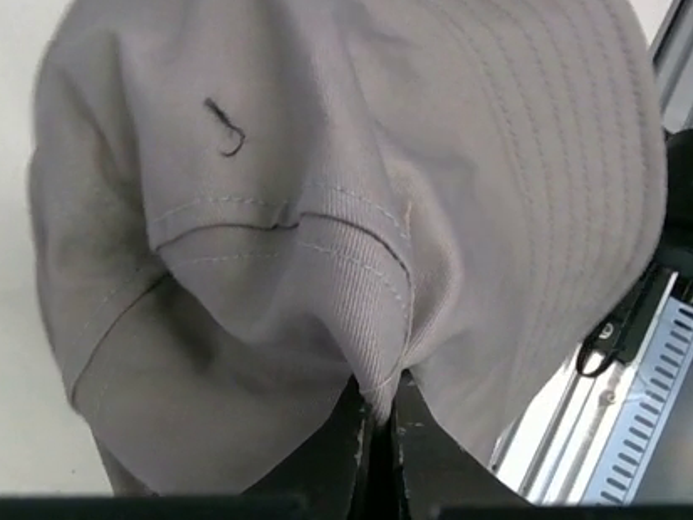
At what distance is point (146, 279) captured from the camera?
16.6 centimetres

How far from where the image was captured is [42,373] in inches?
19.16

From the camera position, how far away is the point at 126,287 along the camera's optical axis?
0.17m

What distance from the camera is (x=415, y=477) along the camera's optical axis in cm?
8.2

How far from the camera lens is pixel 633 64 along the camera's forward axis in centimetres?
18.1

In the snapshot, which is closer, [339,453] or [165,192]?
[339,453]

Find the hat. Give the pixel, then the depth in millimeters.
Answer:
[351,128], 135 millimeters

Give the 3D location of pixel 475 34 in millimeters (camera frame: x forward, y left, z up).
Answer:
(165, -32, 56)

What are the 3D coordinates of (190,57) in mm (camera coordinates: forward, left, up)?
(150, 34, 44)

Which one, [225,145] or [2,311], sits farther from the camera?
[2,311]

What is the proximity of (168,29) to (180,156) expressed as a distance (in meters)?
0.03

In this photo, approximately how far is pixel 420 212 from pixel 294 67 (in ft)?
0.14

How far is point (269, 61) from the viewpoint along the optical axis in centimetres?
14.7

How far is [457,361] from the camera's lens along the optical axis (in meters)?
0.17

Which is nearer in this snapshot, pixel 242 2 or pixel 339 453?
pixel 339 453

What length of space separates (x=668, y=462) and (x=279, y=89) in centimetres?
50.9

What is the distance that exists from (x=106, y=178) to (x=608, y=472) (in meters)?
0.48

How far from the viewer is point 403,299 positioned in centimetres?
13.2
